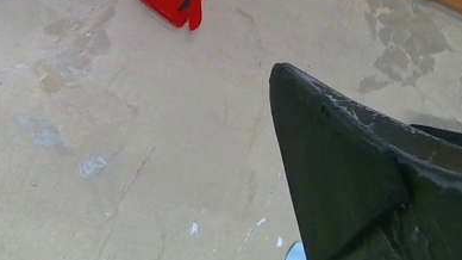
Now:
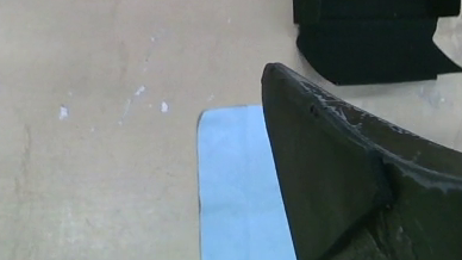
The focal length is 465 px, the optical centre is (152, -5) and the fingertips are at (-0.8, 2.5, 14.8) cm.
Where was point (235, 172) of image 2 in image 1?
out of view
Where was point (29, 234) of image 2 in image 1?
out of view
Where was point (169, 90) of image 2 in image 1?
[286, 226]
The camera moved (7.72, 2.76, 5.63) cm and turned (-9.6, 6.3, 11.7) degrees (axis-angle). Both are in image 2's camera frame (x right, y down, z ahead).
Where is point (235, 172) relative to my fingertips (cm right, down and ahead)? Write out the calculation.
Same point in image 1: out of view, so can't triangulate
Estimated depth ~ 34.2 cm
Right of the camera = (x - centre x) * depth / focal length = (235 - 152) * 34.2 / 465 = 6.1 cm
Down from the camera = (y - centre y) * depth / focal length = (172 - (-5)) * 34.2 / 465 = 13.0 cm
From the fingertips = (right, down, depth) - fingertips = (6.1, 13.0, 34.2) - (-0.8, 2.5, 14.8) = (6.9, 10.5, 19.4) cm
Between the fingers? no
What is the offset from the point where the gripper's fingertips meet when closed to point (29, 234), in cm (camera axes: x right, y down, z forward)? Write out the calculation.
Same point in image 1: out of view, so can't triangulate
Estimated depth ~ 28.3 cm
Right of the camera ~ -7.6 cm
Down from the camera ~ 14.7 cm
From the fingertips = (right, down, depth) - fingertips = (-7.6, 14.7, 28.3) - (-0.8, 2.5, 14.8) = (-6.8, 12.2, 13.5) cm
Between the fingers? no
